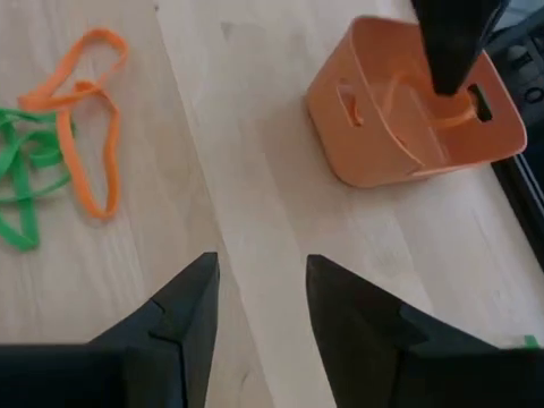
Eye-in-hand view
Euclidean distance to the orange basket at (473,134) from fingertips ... 0.271 m
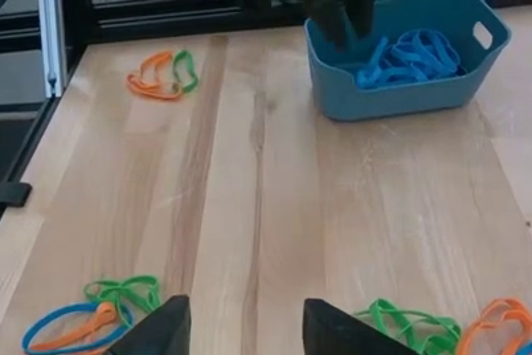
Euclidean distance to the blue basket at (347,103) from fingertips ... 0.311 m
